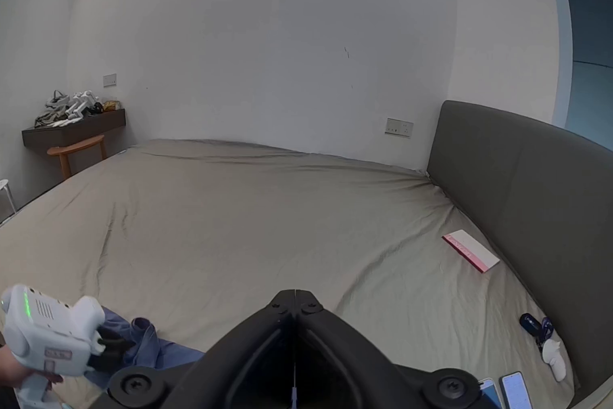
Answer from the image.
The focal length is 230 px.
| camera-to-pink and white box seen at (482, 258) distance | 60.5 cm |
